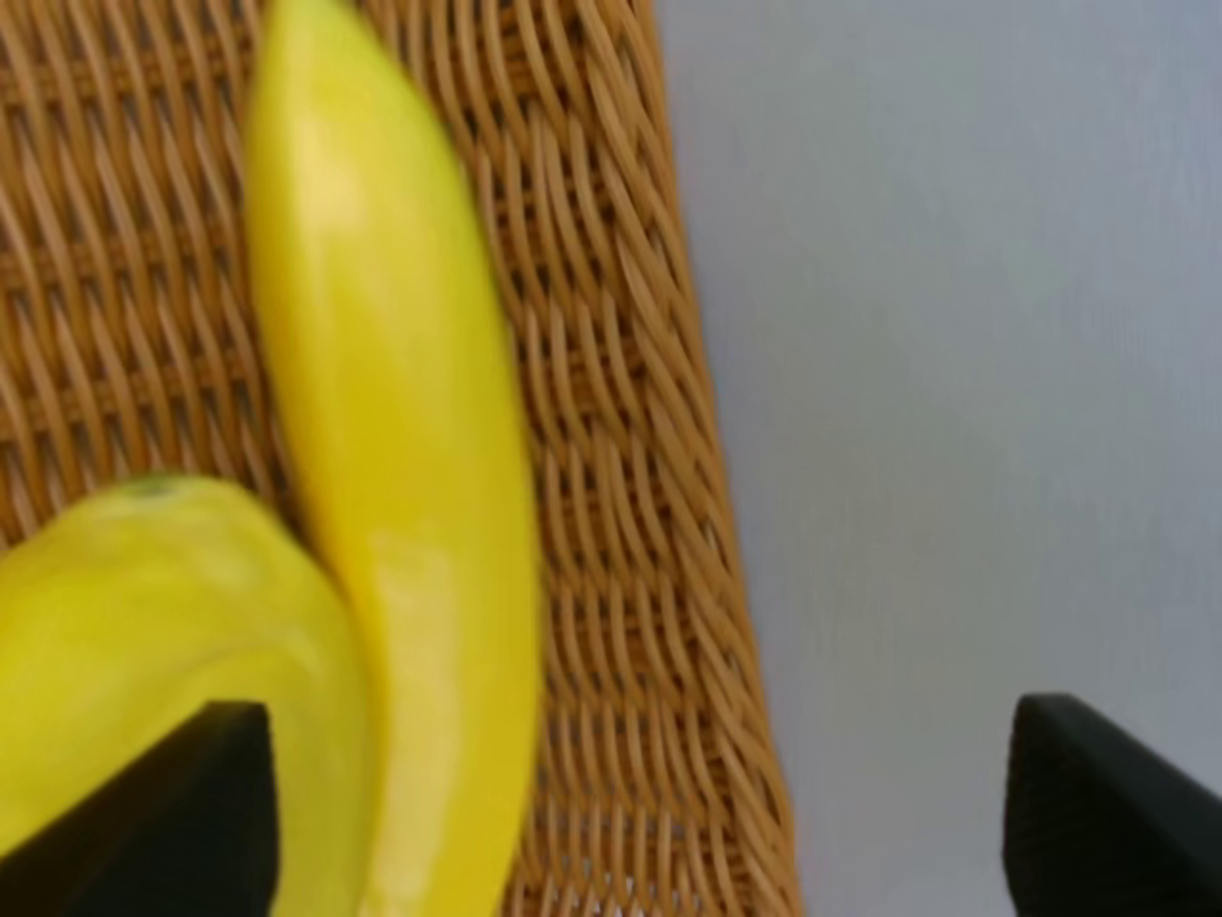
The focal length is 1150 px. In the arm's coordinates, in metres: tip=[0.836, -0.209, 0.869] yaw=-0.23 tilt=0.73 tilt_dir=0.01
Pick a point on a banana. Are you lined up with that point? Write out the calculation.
Banana: pixel (403, 476)
Where the gripper would land if lowered straight down: (369, 610)
Error right in the picture ≈ 0.007 m
Error up in the picture ≈ 0.019 m
Picture right, in the arm's axes = (cos(yaw), sin(yaw)) = (cos(-0.23), sin(-0.23)) = (0.974, -0.228)
Picture up, in the arm's axes = (-sin(yaw), cos(yaw)) = (0.228, 0.974)
Move = error right * picture right + error up * picture up = 0.007 * (0.974, -0.228) + 0.019 * (0.228, 0.974) = (0.011, 0.017) m
Target = tip + move = (0.836, -0.209) + (0.011, 0.017) = (0.847, -0.192) m
Length of the move = sqrt(0.011^2 + 0.017^2) = 0.02025 m
Lined up (within 0.02 m)? 0.02025 >= 0.02, so no
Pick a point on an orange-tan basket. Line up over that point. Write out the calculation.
Orange-tan basket: pixel (611, 381)
Where the gripper would land if lowered straight down: (369, 610)
Error right in the picture ≈ 0.045 m
Error up in the picture ≈ 0.028 m
Picture right, in the arm's axes = (cos(yaw), sin(yaw)) = (cos(-0.23), sin(-0.23)) = (0.974, -0.228)
Picture up, in the arm's axes = (-sin(yaw), cos(yaw)) = (0.228, 0.974)
Move = error right * picture right + error up * picture up = 0.045 * (0.974, -0.228) + 0.028 * (0.228, 0.974) = (0.050, 0.017) m
Target = tip + move = (0.836, -0.209) + (0.050, 0.017) = (0.886, -0.192) m
Length of the move = sqrt(0.050^2 + 0.017^2) = 0.053 m
Lined up before the move (within 0.02 m)? 0.053 >= 0.02, so no
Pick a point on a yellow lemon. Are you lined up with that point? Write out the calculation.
Yellow lemon: pixel (155, 652)
Where the gripper would land if lowered straight down: (369, 610)
Error right in the picture ≈ -0.031 m
Error up in the picture ≈ 0.003 m
Picture right, in the arm's axes = (cos(yaw), sin(yaw)) = (cos(-0.23), sin(-0.23)) = (0.974, -0.228)
Picture up, in the arm's axes = (-sin(yaw), cos(yaw)) = (0.228, 0.974)
Move = error right * picture right + error up * picture up = -0.031 * (0.974, -0.228) + 0.003 * (0.228, 0.974) = (-0.030, 0.010) m
Target = tip + move = (0.836, -0.209) + (-0.030, 0.010) = (0.806, -0.199) m
Length of the move = sqrt((-0.030)^2 + 0.010^2) = 0.032 m
Lined up (within 0.02 m)? 0.032 >= 0.02, so no
